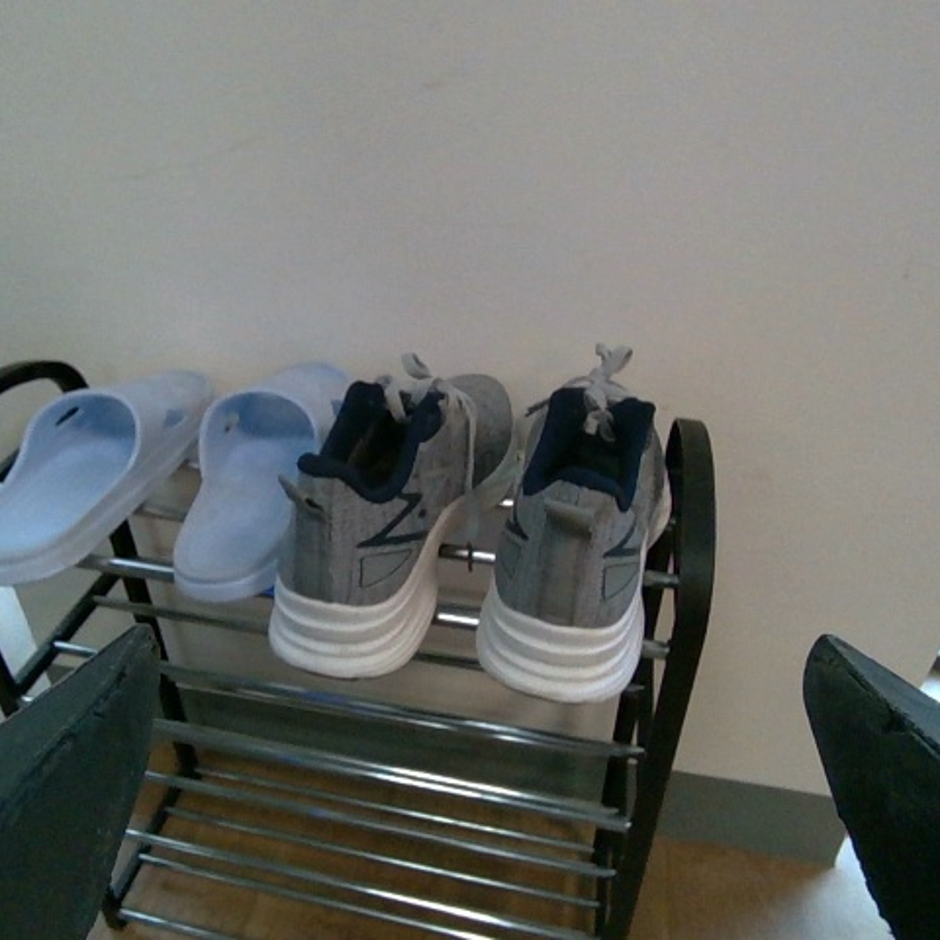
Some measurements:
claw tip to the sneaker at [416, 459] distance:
11.8 inches
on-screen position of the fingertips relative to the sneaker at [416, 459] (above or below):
below
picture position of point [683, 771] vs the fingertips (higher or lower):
lower
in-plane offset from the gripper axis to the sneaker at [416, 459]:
0.4 inches left, then 4.7 inches down
